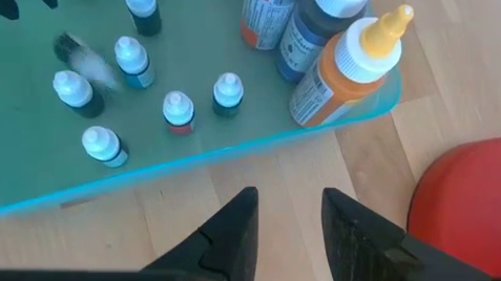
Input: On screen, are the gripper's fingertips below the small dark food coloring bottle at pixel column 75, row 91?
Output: Yes.
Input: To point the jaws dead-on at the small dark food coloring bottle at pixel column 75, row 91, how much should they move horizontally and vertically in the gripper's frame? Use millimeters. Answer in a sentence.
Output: The alignment correction needed for the small dark food coloring bottle at pixel column 75, row 91 in gripper coordinates is 110 millimeters to the left and 21 millimeters up.
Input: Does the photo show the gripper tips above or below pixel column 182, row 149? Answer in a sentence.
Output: The gripper tips appear below pixel column 182, row 149 in the photo.
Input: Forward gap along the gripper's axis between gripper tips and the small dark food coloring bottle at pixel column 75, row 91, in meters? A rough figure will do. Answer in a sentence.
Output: The approach-axis offset between the TCP and the small dark food coloring bottle at pixel column 75, row 91 is 0.09 meters.
